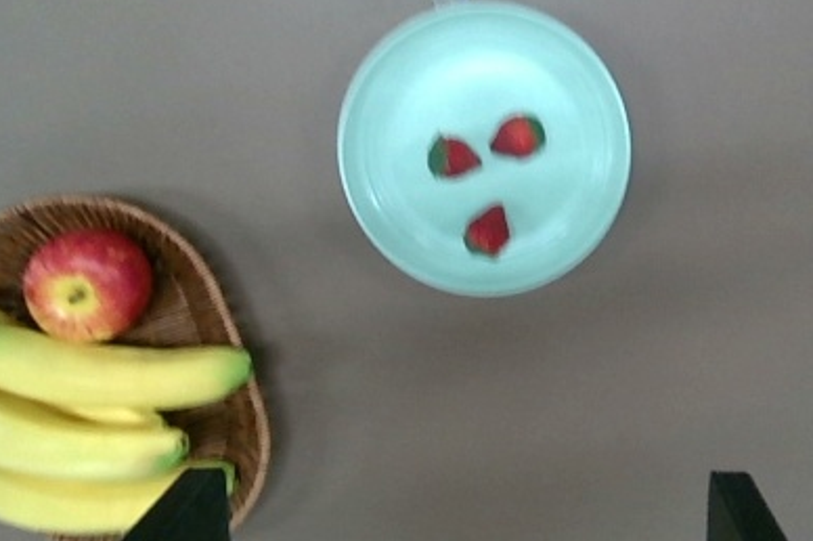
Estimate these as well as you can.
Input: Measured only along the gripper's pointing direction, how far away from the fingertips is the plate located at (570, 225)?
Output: 16.1 in.
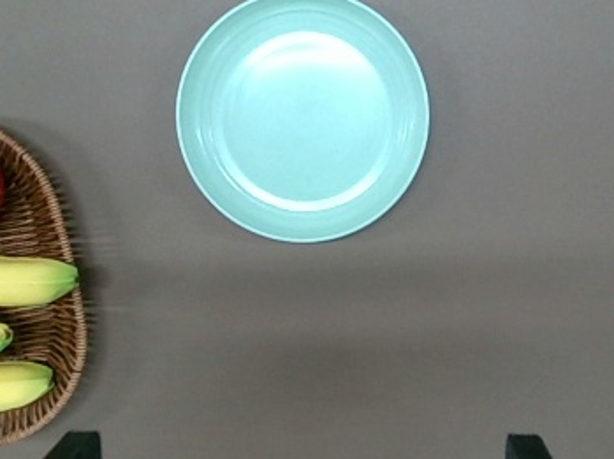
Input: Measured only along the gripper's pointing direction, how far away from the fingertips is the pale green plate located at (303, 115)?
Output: 15.6 in.
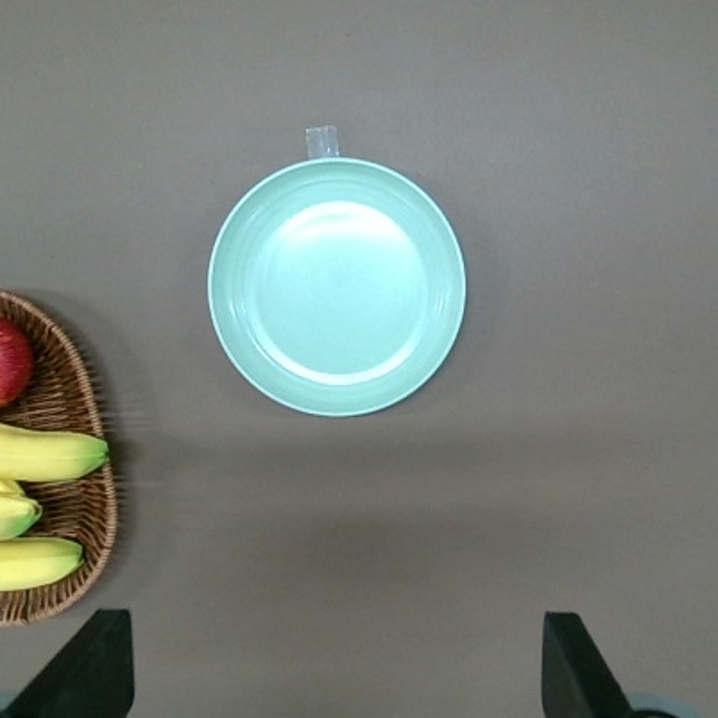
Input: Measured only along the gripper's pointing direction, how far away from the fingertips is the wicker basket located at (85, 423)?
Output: 15.2 in.
